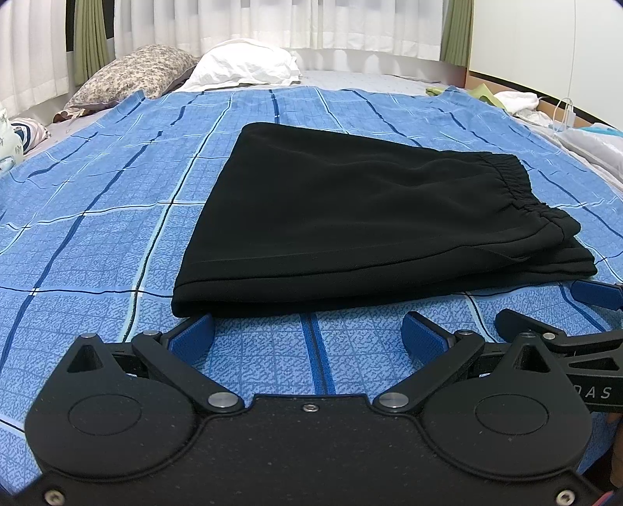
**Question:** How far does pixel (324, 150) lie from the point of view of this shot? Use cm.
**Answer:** 28.0 centimeters.

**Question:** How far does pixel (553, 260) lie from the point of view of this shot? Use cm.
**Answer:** 16.8 centimeters.

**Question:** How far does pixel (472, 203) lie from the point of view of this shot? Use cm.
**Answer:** 21.8 centimeters.

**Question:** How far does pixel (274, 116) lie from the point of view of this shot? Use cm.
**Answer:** 48.9 centimeters.

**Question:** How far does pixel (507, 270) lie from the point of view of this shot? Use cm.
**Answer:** 16.0 centimeters.

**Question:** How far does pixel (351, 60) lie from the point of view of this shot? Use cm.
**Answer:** 147.1 centimeters.

